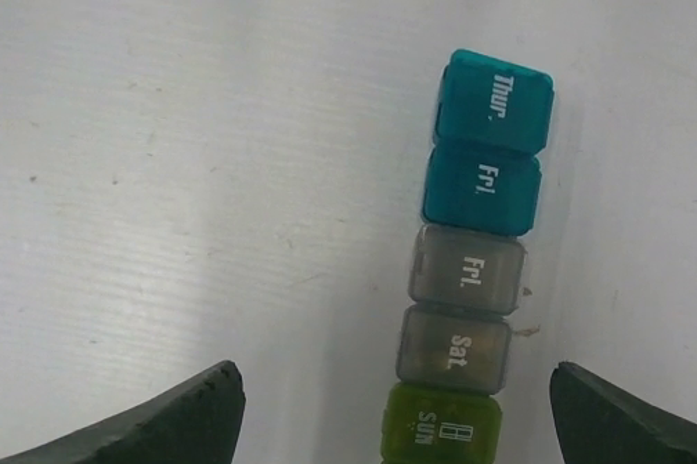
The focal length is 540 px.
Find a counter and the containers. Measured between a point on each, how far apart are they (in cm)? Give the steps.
Counter: at (168, 182), depth ≈ 20.1 cm
Containers: at (463, 300), depth ≈ 19.0 cm
Difference across the image ≈ 11.8 cm
Depth difference = 20.1 - 19.0 = 1.1 cm
Straight-line distance = sqrt(difference across the image^2 + depth difference^2) = sqrt(11.8^2 + 1.1^2) = 11.9 cm
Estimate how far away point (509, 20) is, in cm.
20.8
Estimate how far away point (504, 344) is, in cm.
19.2
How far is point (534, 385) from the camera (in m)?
0.22
